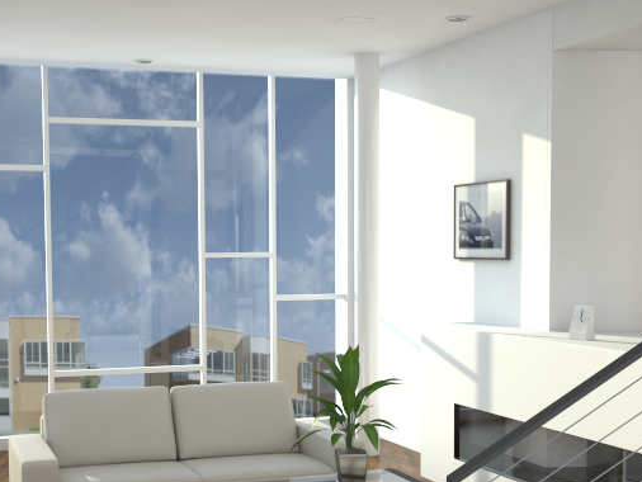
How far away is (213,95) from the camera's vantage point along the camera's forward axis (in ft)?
24.6

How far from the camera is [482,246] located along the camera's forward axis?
612 cm

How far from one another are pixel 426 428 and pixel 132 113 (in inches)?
112

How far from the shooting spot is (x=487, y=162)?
611 centimetres

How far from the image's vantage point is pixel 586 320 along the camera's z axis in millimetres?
5040

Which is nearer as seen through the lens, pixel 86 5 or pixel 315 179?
pixel 86 5

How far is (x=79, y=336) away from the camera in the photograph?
7151 mm

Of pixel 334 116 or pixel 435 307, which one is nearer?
pixel 435 307

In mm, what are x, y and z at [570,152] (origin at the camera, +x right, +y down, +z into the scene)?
(1207, -422, 5566)

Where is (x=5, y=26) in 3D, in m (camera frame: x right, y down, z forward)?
(-1.61, -1.10, 5.79)

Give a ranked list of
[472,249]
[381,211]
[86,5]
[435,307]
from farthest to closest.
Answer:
[381,211], [435,307], [472,249], [86,5]

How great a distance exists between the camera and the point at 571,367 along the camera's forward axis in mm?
4826

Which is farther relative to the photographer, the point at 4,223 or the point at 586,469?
the point at 4,223

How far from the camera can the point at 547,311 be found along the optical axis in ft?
18.3

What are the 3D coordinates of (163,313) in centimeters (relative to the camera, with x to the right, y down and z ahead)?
(-104, 48, 736)

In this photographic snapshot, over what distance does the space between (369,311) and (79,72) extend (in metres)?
2.39

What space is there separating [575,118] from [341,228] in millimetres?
2558

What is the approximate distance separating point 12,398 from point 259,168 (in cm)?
223

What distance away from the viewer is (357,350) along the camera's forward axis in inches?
175

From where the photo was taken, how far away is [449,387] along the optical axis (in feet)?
19.2

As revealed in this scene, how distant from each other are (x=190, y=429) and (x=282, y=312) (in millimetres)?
2215

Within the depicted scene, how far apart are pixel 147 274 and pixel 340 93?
72.2 inches

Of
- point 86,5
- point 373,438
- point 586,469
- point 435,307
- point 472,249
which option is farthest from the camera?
point 435,307
